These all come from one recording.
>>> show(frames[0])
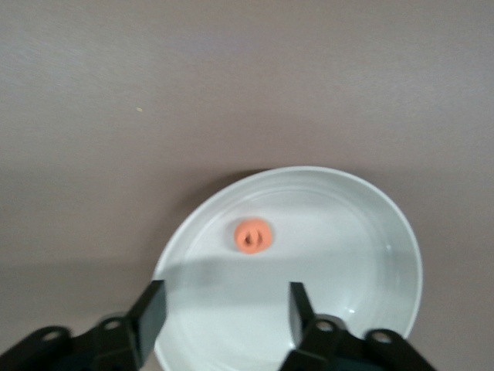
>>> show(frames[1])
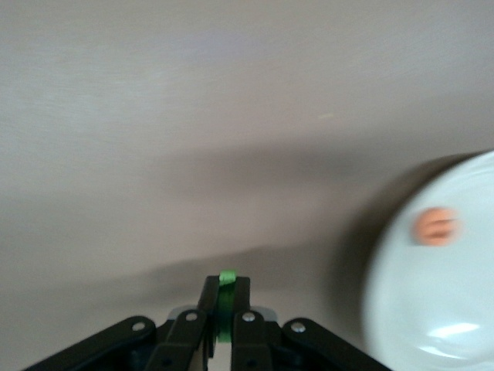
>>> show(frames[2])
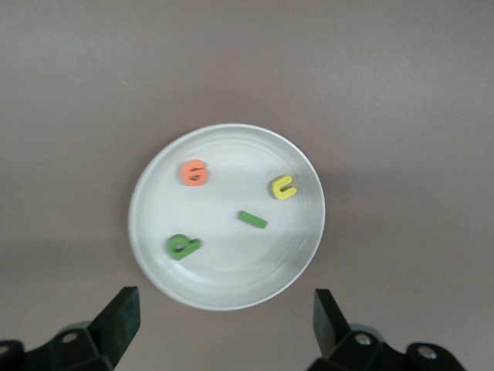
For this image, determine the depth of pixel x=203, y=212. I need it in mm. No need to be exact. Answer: 316 mm.
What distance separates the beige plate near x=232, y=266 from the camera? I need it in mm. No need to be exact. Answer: 337 mm.
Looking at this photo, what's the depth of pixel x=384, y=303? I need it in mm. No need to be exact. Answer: 394 mm.
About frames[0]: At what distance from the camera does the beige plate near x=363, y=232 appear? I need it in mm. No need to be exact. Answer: 224 mm.
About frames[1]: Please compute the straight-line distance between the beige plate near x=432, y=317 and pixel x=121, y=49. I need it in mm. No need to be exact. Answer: 278 mm.
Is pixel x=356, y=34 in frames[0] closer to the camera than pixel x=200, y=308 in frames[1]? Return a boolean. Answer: False
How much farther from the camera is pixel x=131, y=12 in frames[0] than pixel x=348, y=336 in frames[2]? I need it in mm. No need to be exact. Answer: 76 mm.
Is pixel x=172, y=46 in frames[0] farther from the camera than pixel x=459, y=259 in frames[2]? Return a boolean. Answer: False
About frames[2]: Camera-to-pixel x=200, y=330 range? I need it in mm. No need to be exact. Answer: 352 mm.
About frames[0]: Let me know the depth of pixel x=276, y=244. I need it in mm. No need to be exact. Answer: 219 mm.
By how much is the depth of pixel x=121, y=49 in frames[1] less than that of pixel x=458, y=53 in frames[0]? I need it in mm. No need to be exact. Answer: 48 mm.
